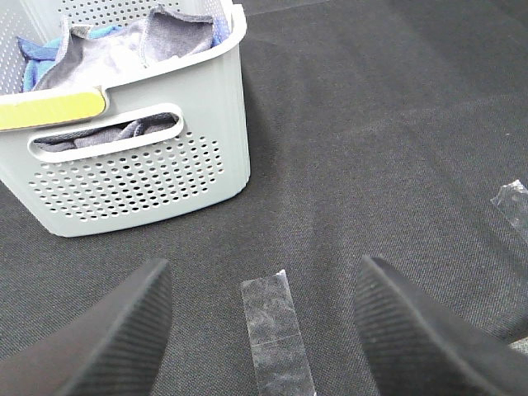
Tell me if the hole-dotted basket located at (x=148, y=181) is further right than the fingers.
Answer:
no
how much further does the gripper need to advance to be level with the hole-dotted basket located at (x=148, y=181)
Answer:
25.8 cm along the approach axis.
